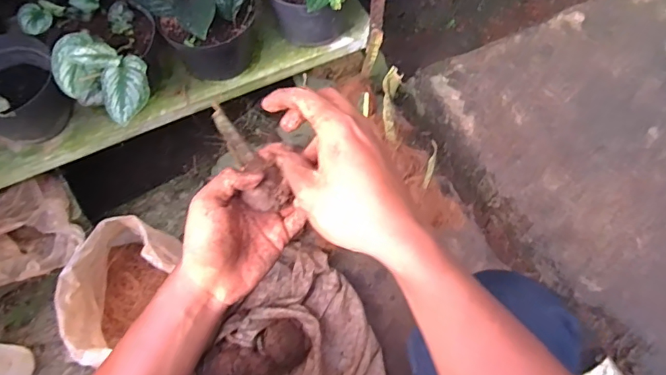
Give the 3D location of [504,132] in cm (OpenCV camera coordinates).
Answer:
(40.3, -13.0, 107.2)

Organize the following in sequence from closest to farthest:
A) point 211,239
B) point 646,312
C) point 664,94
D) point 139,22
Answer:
point 211,239, point 139,22, point 646,312, point 664,94

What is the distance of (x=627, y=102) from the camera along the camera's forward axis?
1.10 m

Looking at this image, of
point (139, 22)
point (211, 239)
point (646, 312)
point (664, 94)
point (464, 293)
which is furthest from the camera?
point (664, 94)

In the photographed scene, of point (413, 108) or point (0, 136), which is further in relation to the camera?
point (413, 108)

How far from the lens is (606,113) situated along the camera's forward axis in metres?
1.09

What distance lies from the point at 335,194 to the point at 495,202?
2.707 ft

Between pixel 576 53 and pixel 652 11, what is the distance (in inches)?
11.34

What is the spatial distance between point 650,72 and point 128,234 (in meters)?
1.25

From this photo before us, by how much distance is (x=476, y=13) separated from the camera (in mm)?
1349

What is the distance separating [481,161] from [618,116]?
0.36m

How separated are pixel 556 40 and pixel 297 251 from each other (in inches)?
34.13

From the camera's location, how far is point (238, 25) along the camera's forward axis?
32.75 inches

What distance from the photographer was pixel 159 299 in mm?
406

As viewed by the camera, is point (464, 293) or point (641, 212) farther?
point (641, 212)

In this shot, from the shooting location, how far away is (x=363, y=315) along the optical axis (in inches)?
33.33

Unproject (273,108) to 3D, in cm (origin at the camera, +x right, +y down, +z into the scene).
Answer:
(-4.8, -6.4, 37.7)

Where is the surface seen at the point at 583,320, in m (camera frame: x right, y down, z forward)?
(0.511, 0.268, 0.949)

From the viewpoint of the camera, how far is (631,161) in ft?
3.41

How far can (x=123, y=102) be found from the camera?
0.66m

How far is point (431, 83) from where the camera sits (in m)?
1.12

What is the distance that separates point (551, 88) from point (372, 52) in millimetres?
514

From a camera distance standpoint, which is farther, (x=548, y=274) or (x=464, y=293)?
(x=548, y=274)
